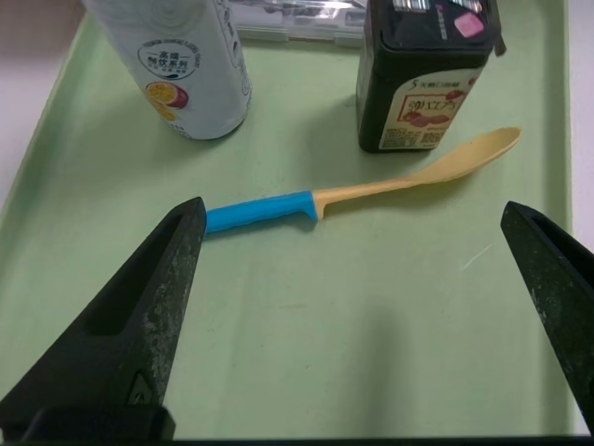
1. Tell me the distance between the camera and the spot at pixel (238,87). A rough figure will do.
Approximately 19 cm
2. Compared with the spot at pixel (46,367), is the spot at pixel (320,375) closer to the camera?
No
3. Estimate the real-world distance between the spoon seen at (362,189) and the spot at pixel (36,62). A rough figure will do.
Approximately 20 cm
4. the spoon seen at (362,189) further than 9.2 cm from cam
Yes
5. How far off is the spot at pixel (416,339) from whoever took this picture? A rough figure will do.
Approximately 18 cm
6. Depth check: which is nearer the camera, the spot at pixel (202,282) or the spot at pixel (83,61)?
The spot at pixel (202,282)
